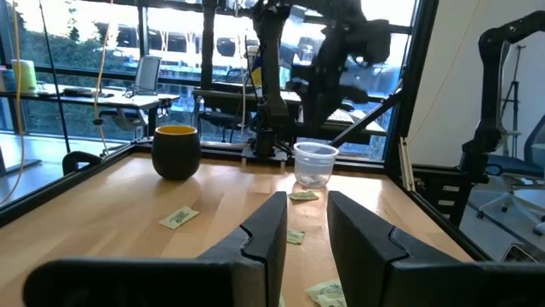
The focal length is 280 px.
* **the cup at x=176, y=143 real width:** 100 mm
